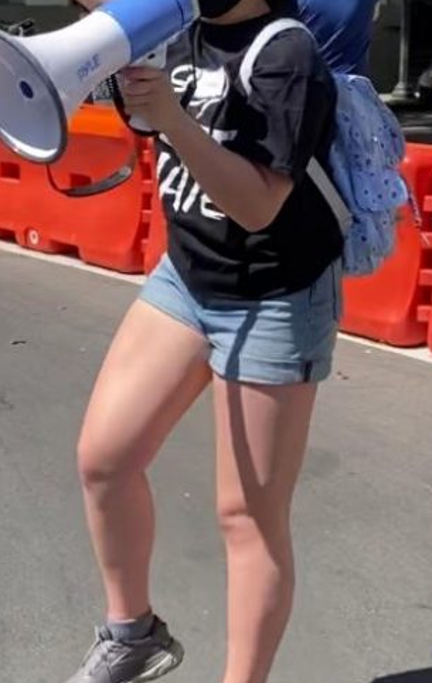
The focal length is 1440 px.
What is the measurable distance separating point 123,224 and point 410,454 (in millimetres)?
3596

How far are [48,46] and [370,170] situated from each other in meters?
0.87

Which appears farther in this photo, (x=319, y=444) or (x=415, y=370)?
(x=415, y=370)

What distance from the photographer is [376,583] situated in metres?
4.30

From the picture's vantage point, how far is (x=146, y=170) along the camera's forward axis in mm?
8615

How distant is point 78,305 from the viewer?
788cm

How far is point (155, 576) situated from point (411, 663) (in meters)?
0.87

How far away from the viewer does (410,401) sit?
6.21 meters

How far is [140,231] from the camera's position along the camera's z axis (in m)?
8.60

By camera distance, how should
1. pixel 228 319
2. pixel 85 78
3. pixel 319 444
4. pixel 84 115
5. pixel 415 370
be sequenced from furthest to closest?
pixel 84 115
pixel 415 370
pixel 319 444
pixel 228 319
pixel 85 78

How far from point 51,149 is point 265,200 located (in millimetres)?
442

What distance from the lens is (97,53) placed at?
241 centimetres

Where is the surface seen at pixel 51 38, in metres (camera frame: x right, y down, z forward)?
(-0.28, -0.52, 2.44)

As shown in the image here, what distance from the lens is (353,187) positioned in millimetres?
3005

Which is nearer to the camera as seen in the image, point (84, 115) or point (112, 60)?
point (112, 60)

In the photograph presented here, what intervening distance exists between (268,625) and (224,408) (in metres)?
0.47

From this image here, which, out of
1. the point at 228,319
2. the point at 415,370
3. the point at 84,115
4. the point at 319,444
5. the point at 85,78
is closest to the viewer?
the point at 85,78

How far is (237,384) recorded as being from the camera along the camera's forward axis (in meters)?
2.97

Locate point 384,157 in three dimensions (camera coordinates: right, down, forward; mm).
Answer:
(358, -389, 3055)

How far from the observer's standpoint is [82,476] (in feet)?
10.4

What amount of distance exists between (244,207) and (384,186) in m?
0.47

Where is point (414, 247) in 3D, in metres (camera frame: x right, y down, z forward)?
(0.95, -0.45, 6.96)
